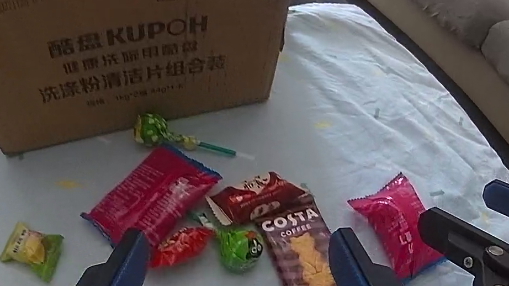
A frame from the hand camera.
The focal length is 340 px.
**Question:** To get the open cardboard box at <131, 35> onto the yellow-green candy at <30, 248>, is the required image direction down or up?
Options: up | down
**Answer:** down

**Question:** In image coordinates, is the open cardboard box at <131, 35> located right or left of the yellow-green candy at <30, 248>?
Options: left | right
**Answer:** right

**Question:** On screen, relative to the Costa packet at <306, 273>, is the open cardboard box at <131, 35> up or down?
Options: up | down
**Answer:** up

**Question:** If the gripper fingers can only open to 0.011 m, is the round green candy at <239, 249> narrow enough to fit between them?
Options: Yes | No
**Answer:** No

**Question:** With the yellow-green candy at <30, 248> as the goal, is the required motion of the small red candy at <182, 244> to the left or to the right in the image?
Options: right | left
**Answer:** left

